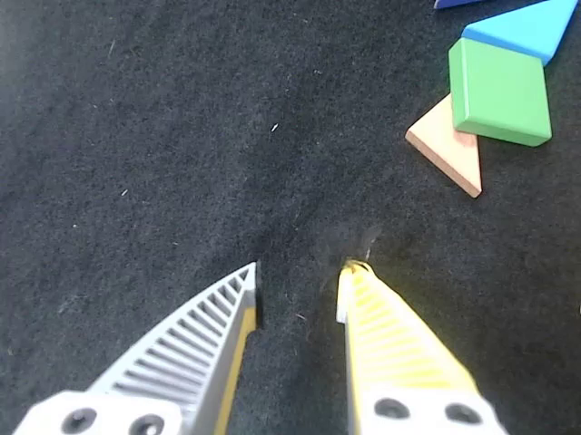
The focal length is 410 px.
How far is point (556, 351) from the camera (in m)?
0.134
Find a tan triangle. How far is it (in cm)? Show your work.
Location: (449, 145)
Edges: (426, 114), (480, 168)
Apparent size = √((480 - 426)² + (168 - 114)²) = 76 px
Physical size ≈ 2.7 cm
Depth = focal length · physical size / apparent size = 410 · 2.7 / 76 = 14.6 cm
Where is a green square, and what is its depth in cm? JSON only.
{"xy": [501, 91], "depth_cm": 14.4}
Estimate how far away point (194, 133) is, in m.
0.169
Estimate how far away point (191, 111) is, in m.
0.172
